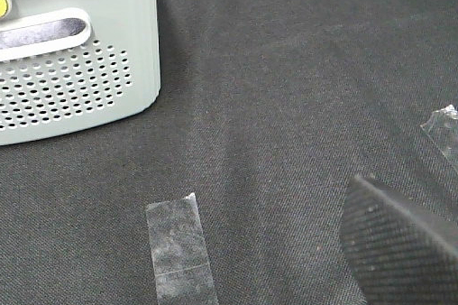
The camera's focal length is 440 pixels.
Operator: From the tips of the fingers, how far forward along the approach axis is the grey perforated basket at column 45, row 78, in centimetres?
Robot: 26.2
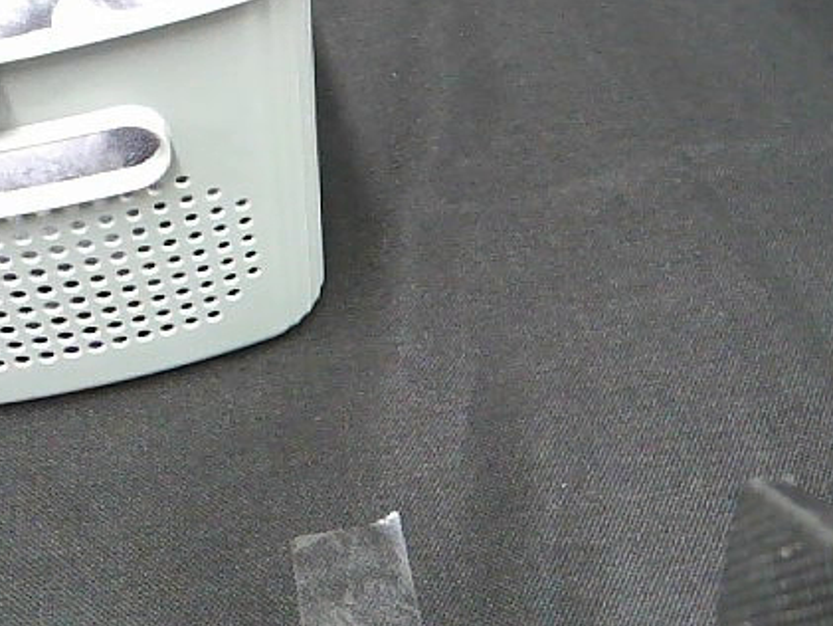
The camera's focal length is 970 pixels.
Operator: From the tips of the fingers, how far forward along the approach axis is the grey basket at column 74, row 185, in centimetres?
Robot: 24.4
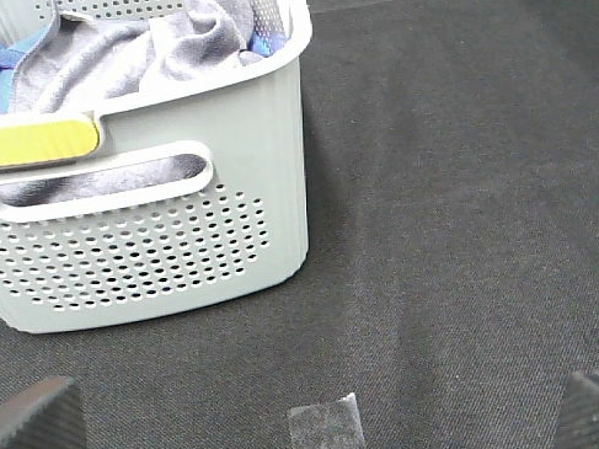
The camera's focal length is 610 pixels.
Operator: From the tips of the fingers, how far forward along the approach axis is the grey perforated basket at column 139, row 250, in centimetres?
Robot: 26.6
